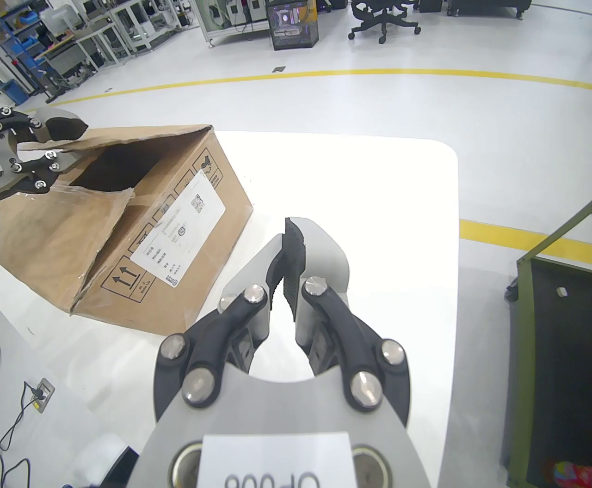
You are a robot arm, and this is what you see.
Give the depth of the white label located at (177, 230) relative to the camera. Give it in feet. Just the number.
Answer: 0.8
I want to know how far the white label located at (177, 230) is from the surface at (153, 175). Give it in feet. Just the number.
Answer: 0.2
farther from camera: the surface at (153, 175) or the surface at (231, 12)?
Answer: surface at (231, 12)
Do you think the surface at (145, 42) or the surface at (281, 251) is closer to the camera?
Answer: surface at (281, 251)
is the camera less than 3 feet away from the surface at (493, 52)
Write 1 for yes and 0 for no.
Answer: 0
